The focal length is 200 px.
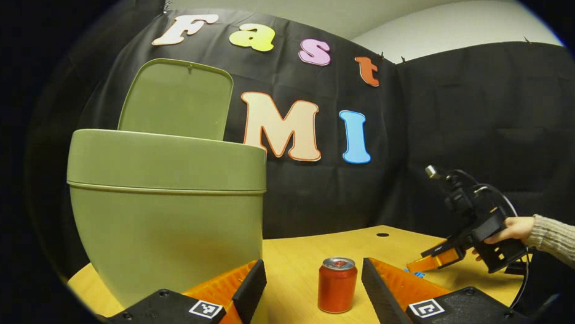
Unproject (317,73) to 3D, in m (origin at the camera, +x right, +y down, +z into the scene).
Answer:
(0.127, -0.473, 0.835)

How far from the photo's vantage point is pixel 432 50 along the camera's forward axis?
847 millimetres

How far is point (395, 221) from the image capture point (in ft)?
2.681

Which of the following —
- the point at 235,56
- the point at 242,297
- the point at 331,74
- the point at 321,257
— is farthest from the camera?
the point at 331,74

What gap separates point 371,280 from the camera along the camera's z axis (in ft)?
0.323

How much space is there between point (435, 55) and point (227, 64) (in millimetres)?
1179

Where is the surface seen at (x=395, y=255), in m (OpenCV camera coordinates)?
(0.312, 0.313, 0.455)

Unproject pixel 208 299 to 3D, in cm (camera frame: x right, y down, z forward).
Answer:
(-4.7, 8.1, 7.5)

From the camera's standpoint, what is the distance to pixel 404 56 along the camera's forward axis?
3.402ft

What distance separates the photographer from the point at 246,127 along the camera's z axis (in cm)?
69.6

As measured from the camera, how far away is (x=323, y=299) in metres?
0.237

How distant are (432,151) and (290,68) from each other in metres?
0.794

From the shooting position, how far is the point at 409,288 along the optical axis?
0.072 metres

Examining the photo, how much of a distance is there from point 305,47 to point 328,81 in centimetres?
24.8

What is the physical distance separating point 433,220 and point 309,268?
2.205ft

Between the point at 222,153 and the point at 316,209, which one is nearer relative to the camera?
the point at 222,153

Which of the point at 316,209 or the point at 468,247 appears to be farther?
the point at 316,209

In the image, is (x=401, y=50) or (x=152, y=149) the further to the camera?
(x=401, y=50)

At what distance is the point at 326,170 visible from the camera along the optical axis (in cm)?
79.4

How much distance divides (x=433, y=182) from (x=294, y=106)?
0.739m

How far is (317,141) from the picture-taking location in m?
0.792

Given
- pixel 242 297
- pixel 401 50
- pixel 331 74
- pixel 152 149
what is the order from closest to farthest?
pixel 242 297 < pixel 152 149 < pixel 331 74 < pixel 401 50

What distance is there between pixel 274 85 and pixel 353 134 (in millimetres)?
424
